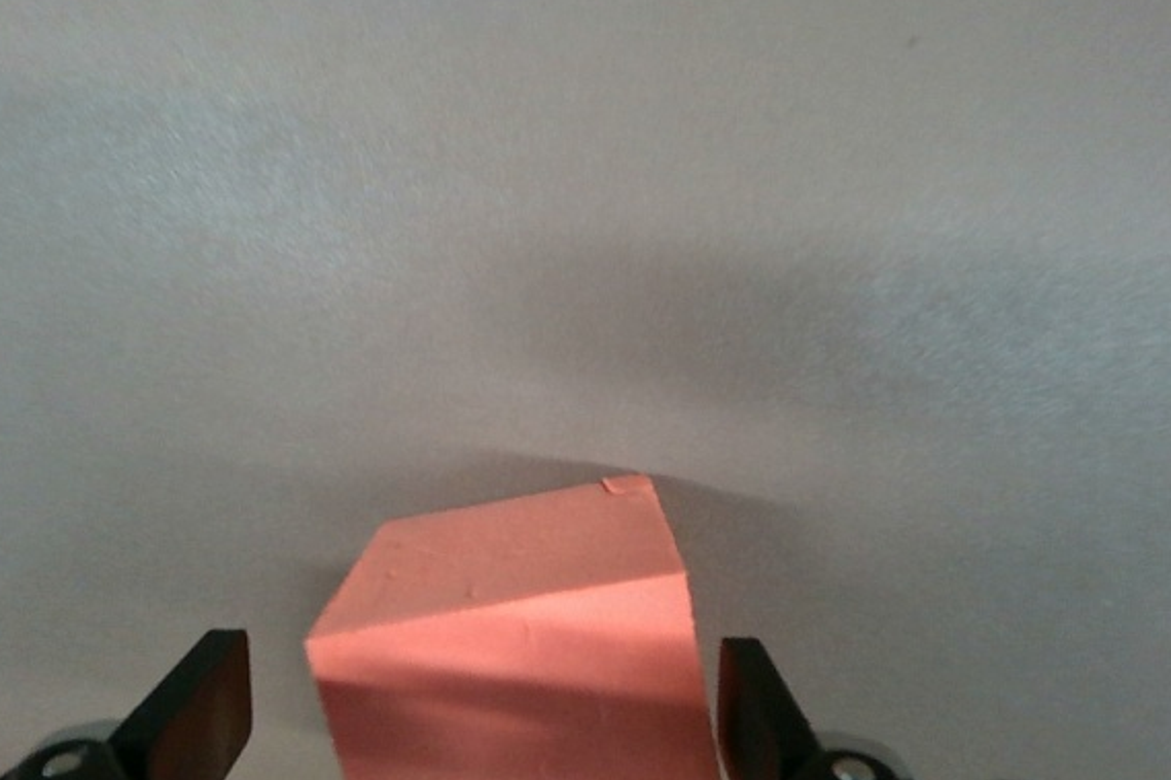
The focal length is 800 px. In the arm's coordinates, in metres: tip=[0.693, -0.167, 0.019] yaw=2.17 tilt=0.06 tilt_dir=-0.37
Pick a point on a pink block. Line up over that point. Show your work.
Pink block: pixel (503, 651)
Where the gripper would land: (485, 678)
Offset right in the image ~ 0.007 m
Offset up in the image ~ 0.023 m
Image right, in the arm's axes = (cos(yaw), sin(yaw)) = (cos(2.17), sin(2.17)) = (-0.564, 0.826)
Image up, in the arm's axes = (-sin(yaw), cos(yaw)) = (-0.826, -0.564)
Move = offset right * image right + offset up * image up = 0.007 * (-0.564, 0.826) + 0.023 * (-0.826, -0.564) = (-0.023, -0.007) m
New position = tip + move = (0.693, -0.167) + (-0.023, -0.007) = (0.670, -0.174) m
Length of the move = sqrt((-0.023)**2 + (-0.007)**2) = 0.024 m
Lined up to begin with (within 0.02 m)? 0.024 >= 0.02, so no
